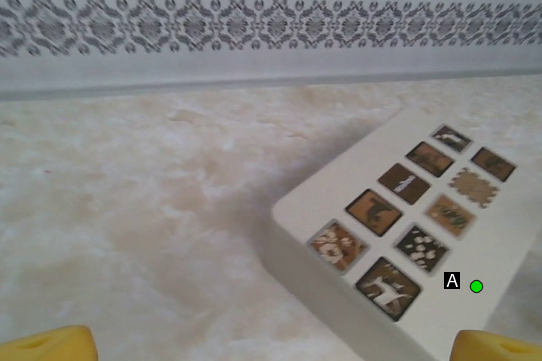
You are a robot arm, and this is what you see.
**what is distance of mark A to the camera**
27.4 cm

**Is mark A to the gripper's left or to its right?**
Right

